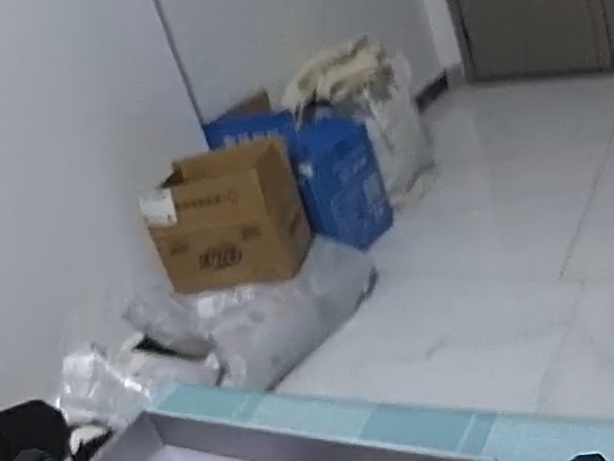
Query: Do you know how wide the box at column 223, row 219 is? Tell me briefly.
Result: About 290 mm.
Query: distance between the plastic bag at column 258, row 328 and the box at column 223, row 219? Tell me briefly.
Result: Looks like 211 mm.
